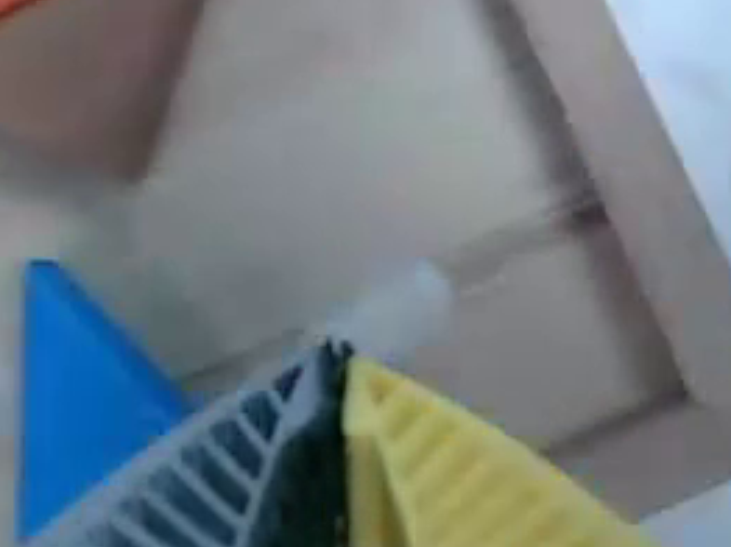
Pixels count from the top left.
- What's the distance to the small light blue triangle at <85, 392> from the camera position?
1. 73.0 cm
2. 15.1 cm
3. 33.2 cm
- 2. 15.1 cm
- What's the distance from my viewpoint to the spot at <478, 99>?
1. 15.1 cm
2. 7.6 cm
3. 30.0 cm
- 1. 15.1 cm
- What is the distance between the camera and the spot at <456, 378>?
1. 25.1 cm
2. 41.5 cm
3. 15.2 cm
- 3. 15.2 cm
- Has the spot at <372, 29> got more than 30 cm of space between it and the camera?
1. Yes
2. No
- 2. No
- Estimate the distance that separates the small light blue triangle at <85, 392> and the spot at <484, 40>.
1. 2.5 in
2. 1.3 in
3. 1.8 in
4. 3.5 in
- 1. 2.5 in
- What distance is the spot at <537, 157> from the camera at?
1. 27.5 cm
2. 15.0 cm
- 2. 15.0 cm
